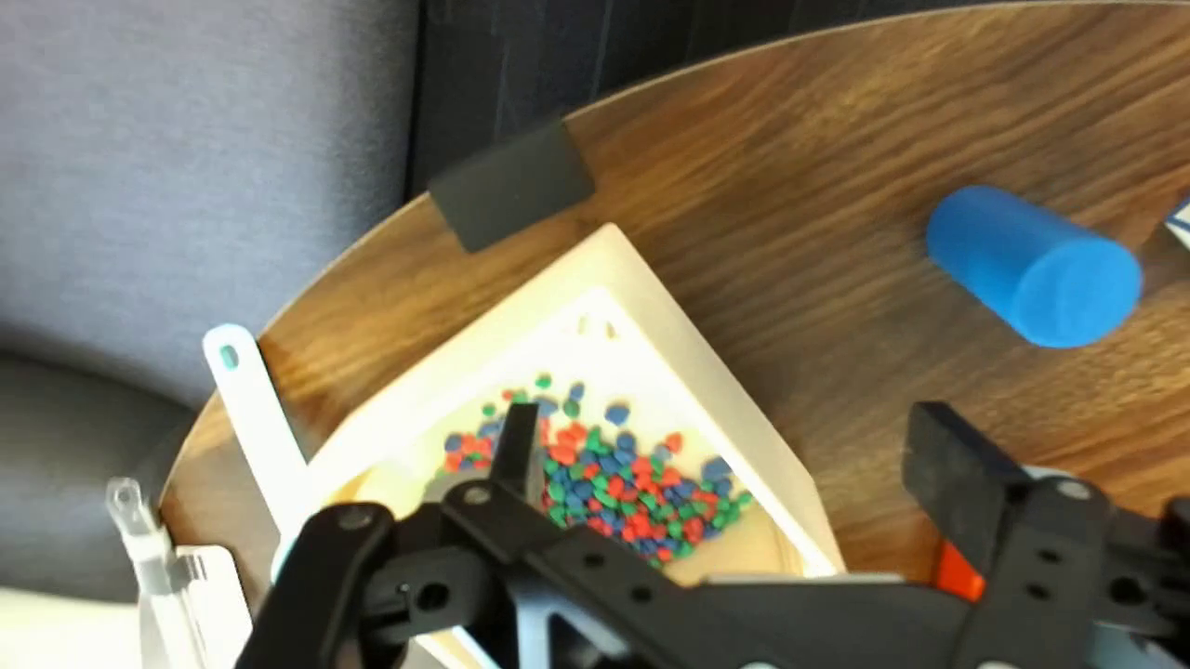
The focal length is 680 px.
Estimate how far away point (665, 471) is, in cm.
26.6
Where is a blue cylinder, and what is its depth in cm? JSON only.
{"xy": [1051, 275], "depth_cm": 16.7}
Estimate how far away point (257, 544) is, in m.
0.306
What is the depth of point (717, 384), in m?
0.224
